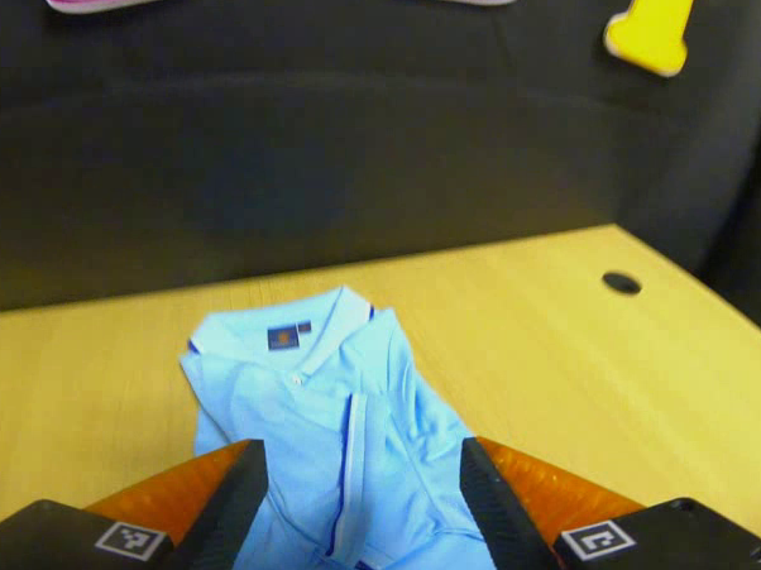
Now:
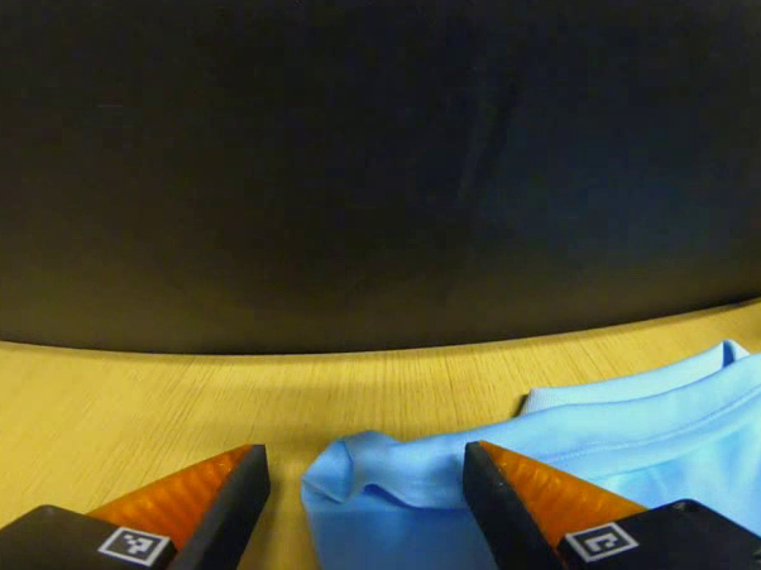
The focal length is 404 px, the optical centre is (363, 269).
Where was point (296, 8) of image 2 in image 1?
[67, 155]
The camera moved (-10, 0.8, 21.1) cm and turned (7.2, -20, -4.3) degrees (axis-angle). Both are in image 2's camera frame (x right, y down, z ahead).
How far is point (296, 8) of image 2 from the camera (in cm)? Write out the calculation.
Same point in image 1: (67, 155)
Lens distortion: too large to triangulate
Depth ≈ 9.0 cm
